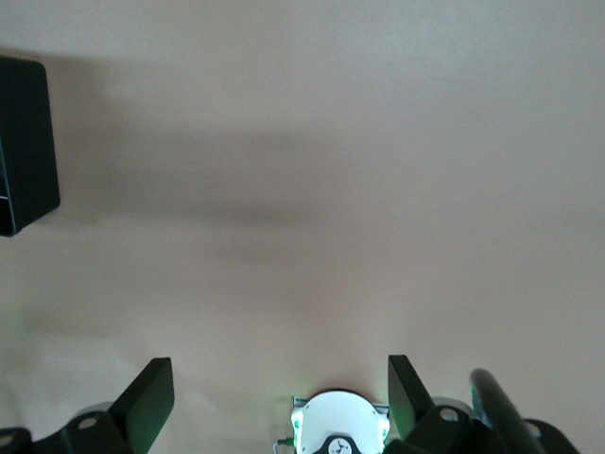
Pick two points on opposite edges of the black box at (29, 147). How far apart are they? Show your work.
Real size ≈ 22.2 cm
Edges: (29, 61), (29, 222)
Size in the image = 222 − 61 = 161 px
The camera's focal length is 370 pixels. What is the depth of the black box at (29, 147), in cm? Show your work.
Depth = focal length × real size / size in the image = 370 × 22.2 / 161 = 51.0 cm
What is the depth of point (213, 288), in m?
0.63
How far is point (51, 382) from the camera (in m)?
0.76
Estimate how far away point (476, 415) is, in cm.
13.5
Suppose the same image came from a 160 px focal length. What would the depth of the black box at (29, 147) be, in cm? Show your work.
Depth = focal length × real size / size in the image = 160 × 22.2 / 161 = 22.1 cm
